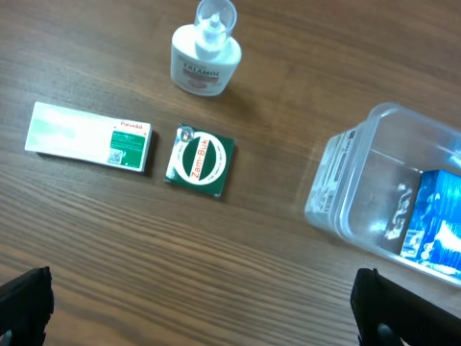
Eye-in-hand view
fingertips to the calamol bottle at (206, 52), full move in tool frame pls
A) right 0 in / down 2 in / forward 8 in
B) right 0 in / up 2 in / forward 8 in
-> B
Looking at this photo, what's the depth of the blue box at (451, 222)?
A) 7 in
B) 3 in
C) 27 in
D) 13 in
-> D
What is the fingertip distance to the container at (400, 144)?
A) 21 in
B) 13 in
C) 5 in
D) 8 in
-> B
Teleop check — nudging the hand 20 in forward, would it still be short of the small green Zam-Buk box at (202, 152)?
A) No
B) Yes
-> A
left or right of the jaws: the blue box at (451, 222)
A) right
B) left
-> A
Tell me if the tool tip is pointed at the small green Zam-Buk box at (202, 152) with no more than 0.9 in of miss.
A) No
B) Yes
-> A
